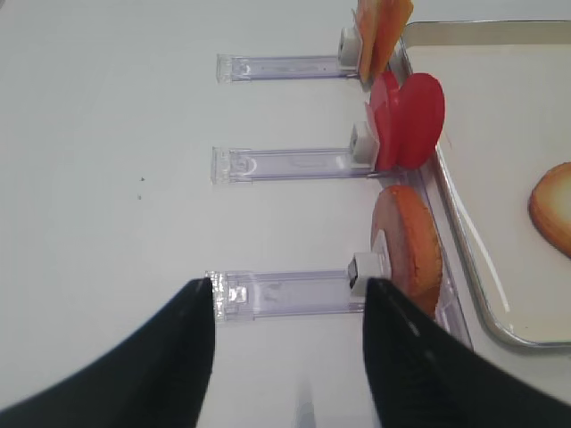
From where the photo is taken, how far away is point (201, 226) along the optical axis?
377 millimetres

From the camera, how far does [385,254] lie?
0.29 metres

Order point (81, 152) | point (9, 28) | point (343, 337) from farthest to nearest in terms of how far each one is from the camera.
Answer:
1. point (9, 28)
2. point (81, 152)
3. point (343, 337)

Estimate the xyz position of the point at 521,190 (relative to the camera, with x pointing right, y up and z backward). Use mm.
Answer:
(202, 3, -379)

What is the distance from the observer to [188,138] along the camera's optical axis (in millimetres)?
437

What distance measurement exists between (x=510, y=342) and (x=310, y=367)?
13.6 centimetres

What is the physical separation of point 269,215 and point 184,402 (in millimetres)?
294

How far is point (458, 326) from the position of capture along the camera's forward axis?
1.016 ft

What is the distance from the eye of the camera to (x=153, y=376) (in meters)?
0.07

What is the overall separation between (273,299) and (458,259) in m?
0.15

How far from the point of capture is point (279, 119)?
450mm

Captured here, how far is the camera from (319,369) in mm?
303

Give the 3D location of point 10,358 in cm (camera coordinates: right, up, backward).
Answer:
(-20.2, -12.1, -32.1)

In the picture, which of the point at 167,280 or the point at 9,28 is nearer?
the point at 167,280

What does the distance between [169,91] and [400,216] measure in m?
0.32

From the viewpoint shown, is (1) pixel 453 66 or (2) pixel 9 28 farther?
(2) pixel 9 28

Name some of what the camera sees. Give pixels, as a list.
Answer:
- clear holder (285, 292)

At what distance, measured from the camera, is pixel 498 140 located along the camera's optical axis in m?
0.41
